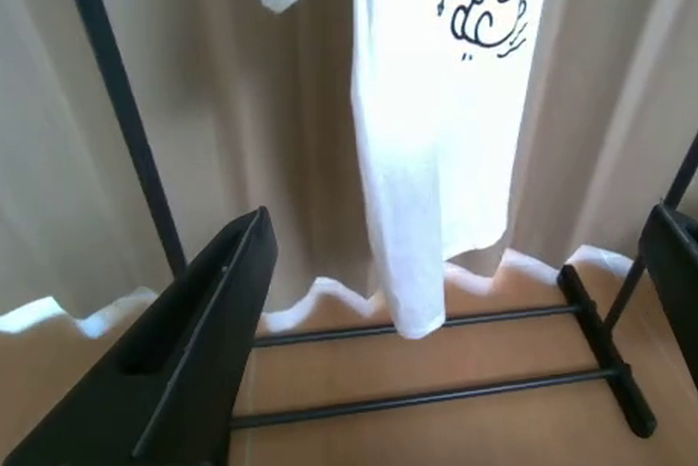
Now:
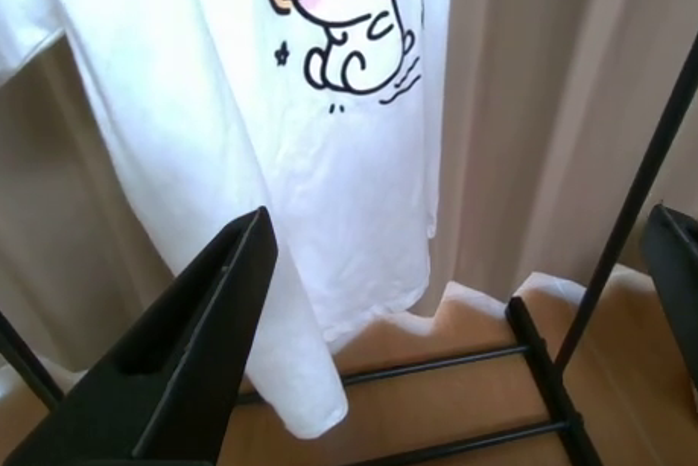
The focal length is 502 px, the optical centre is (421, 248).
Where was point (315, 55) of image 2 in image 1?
[460, 11]
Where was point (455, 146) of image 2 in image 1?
[526, 118]
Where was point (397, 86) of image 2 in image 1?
[511, 43]
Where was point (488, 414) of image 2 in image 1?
[543, 362]
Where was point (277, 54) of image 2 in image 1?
[438, 6]
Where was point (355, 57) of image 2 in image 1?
[486, 15]
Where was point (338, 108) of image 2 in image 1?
[468, 57]
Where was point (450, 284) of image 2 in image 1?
[508, 251]
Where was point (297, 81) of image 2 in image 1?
[445, 30]
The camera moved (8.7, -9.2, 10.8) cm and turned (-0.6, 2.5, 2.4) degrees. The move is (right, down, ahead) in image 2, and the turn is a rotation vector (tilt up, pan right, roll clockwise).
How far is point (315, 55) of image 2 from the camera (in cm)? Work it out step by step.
In image 1: (460, 11)
Lens distortion: small
Corrected for the turn = (460, 11) rotated by (0.6, -2.5, -2.4) degrees = (428, 4)
Parallax in x = 428 - 315 = 113 px
Pixels from centre = 428 - 421 = 7 px
Depth = (focal length * move right - pixels from centre * move ahead) / parallax = (502 * 8.7 - 7 * 10.8) / 113 = (4367.4 - 75.6) / 113 = 4291.8 / 113 = 38.0 cm
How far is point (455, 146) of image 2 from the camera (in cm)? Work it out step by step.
In image 1: (526, 118)
Lens distortion: small
Corrected for the turn = (526, 118) rotated by (0.6, -2.5, -2.4) degrees = (498, 110)
Parallax in x = 498 - 455 = 43 px
Pixels from centre = 498 - 421 = 77 px
Depth = (focal length * move right - pixels from centre * move ahead) / parallax = (502 * 8.7 - 77 * 10.8) / 43 = (4367.4 - 831.6) / 43 = 3535.8 / 43 = 82.2 cm
